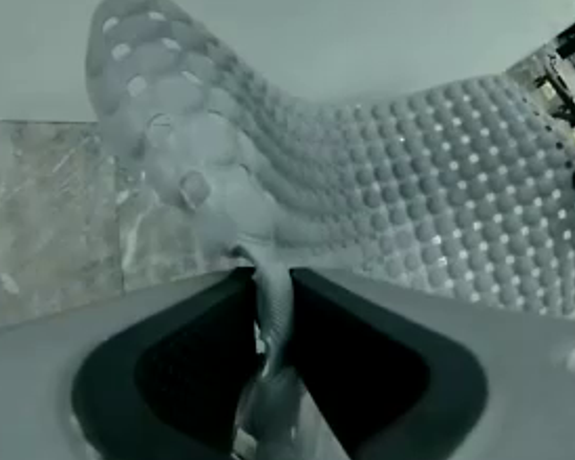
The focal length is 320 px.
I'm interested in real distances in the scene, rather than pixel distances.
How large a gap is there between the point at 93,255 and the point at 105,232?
3.4cm

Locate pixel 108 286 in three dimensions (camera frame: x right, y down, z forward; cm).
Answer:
(-22.7, 8.5, 39.4)

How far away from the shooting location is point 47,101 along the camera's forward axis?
1.055 feet

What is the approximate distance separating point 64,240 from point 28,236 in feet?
0.153

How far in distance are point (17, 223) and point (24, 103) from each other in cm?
15.6

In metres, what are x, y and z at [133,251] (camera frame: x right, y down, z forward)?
(-0.204, 0.037, 0.414)

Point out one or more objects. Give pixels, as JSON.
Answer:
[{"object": "mat", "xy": [397, 183]}]

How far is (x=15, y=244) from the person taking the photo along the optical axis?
0.338m

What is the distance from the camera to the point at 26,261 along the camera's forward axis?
1.127 ft

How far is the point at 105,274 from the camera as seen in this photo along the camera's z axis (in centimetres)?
39.3

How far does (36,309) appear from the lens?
1.137ft

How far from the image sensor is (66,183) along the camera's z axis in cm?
37.4

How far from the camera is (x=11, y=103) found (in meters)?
0.305

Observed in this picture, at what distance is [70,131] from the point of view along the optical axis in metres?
0.378
